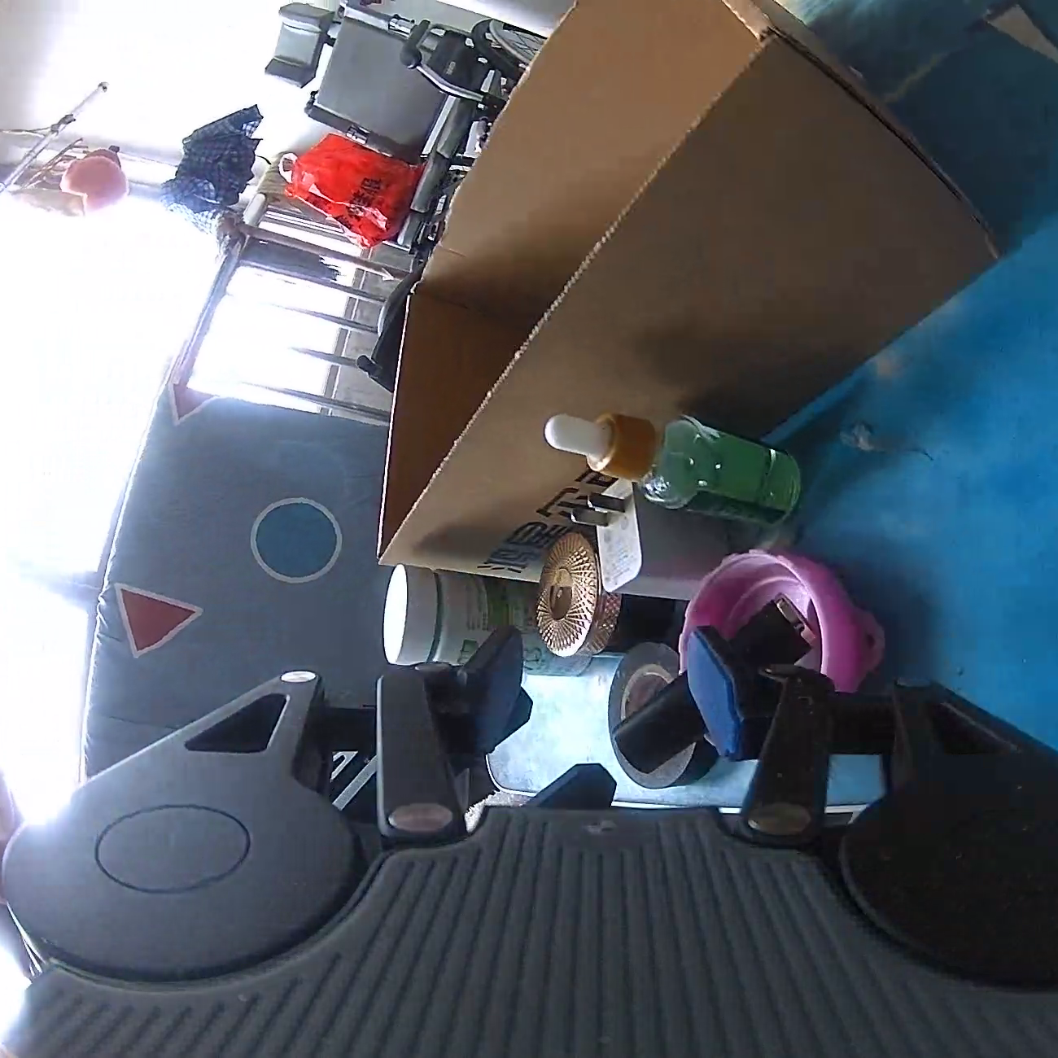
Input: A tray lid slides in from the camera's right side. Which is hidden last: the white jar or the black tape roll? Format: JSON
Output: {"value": "the white jar"}
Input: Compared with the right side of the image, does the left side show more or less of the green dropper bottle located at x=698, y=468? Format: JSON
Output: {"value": "less"}
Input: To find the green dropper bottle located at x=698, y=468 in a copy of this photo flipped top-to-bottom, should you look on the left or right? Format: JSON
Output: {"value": "right"}
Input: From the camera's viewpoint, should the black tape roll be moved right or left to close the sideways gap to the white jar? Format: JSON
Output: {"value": "left"}
